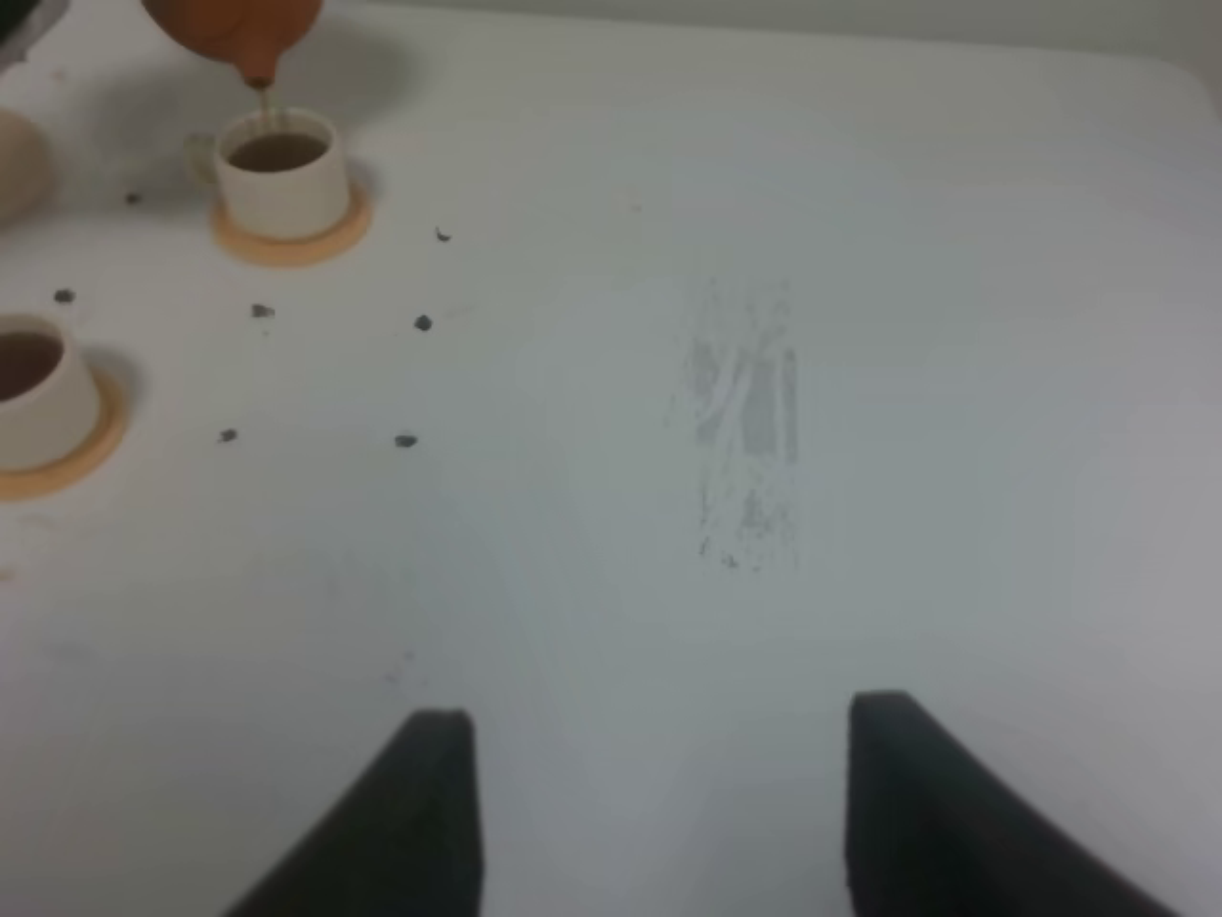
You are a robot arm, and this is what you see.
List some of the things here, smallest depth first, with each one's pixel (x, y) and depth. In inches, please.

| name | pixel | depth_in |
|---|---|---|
| white coffee cup | [42, 423] | 16.4 |
| round wooden coaster | [111, 426] | 17.6 |
| white coffee cup | [308, 201] | 20.0 |
| round wooden coaster | [235, 241] | 20.7 |

